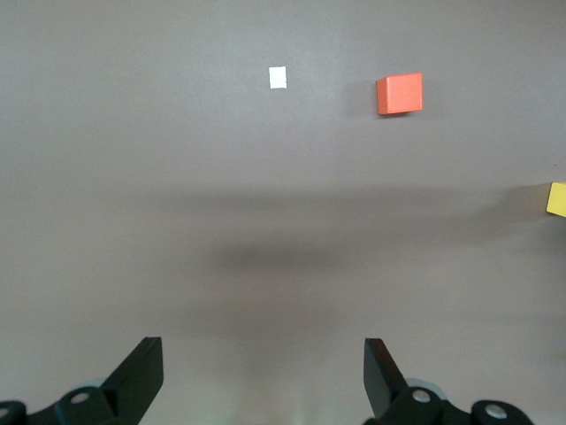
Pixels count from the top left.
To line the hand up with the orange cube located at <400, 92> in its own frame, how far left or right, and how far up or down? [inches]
6.5 inches right, 8.0 inches up
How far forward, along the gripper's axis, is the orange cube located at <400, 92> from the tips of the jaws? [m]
0.322 metres
